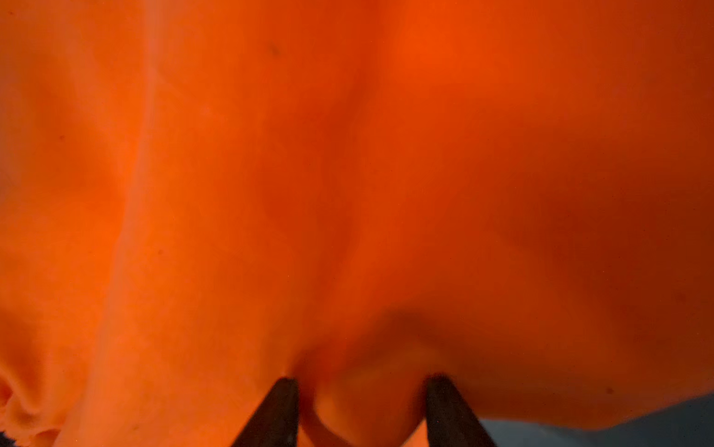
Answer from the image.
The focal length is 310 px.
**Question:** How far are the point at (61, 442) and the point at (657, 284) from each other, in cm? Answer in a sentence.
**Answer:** The estimated distance from the point at (657, 284) to the point at (61, 442) is 21 cm.

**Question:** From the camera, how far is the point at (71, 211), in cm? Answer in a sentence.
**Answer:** The picture puts the point at (71, 211) at a depth of 10 cm.

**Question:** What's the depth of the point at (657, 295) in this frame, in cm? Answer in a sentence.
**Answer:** Judging by eye, the point at (657, 295) is 8 cm from the camera.

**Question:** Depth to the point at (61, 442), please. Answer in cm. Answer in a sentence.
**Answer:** The estimated depth of the point at (61, 442) from the camera is 12 cm.

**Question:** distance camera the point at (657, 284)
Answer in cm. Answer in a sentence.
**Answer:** The point at (657, 284) has a depth from the camera of 8 cm.

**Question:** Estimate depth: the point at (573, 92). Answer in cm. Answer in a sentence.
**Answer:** The point at (573, 92) sits 8 cm from the camera.

